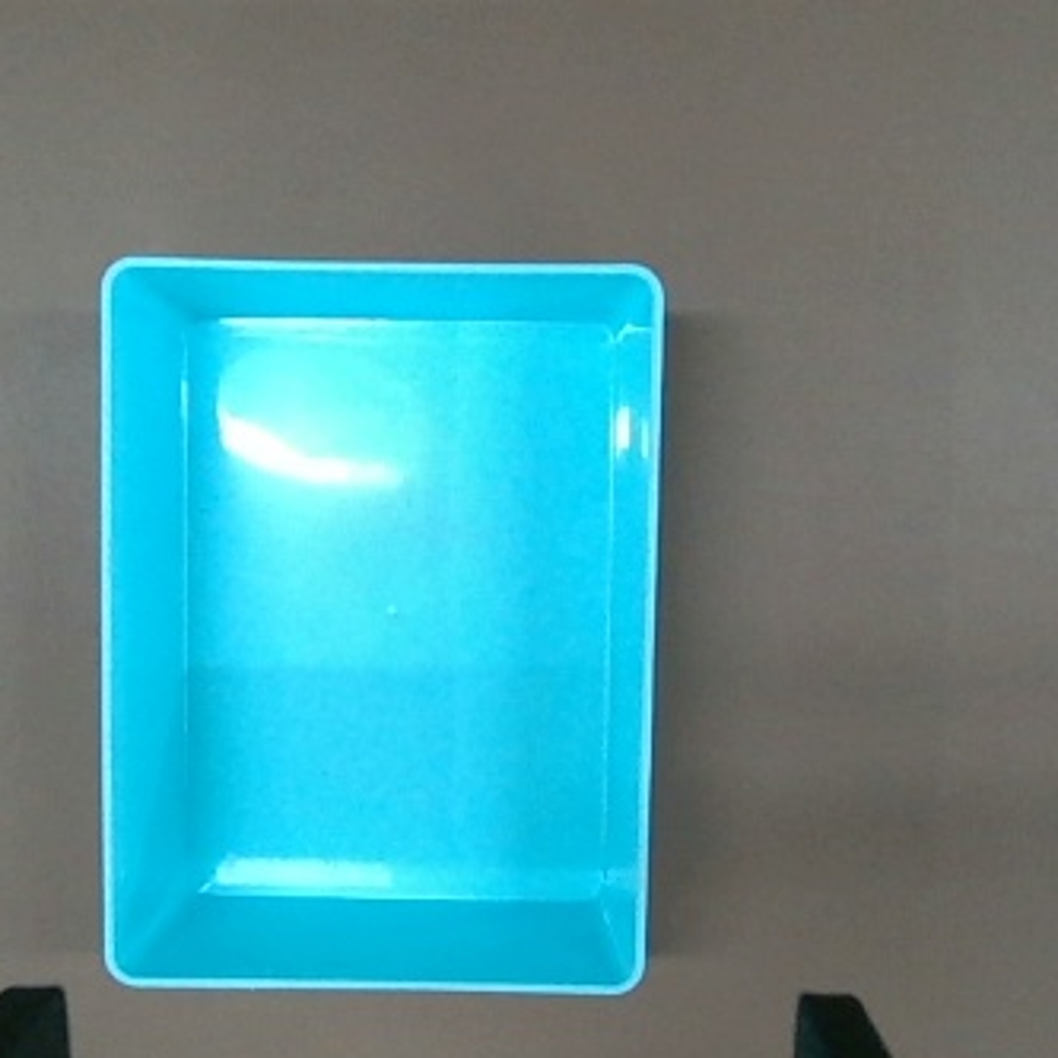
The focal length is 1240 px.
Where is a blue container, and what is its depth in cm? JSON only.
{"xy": [382, 474], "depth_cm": 63.2}
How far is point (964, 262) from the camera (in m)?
0.626
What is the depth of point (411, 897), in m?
0.646
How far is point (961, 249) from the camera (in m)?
0.626
